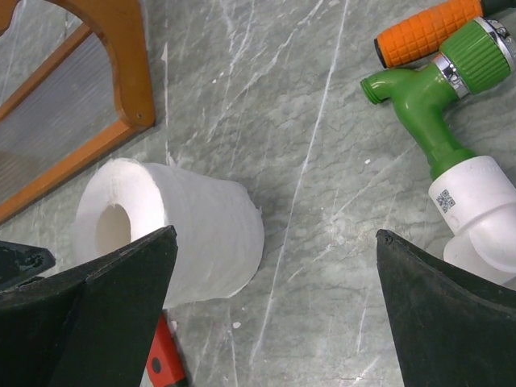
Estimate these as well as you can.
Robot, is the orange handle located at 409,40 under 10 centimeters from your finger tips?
no

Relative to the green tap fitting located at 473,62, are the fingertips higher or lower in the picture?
lower

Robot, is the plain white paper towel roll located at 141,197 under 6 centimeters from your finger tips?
no

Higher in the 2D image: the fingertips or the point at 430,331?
the fingertips

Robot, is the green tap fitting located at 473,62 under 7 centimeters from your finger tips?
no

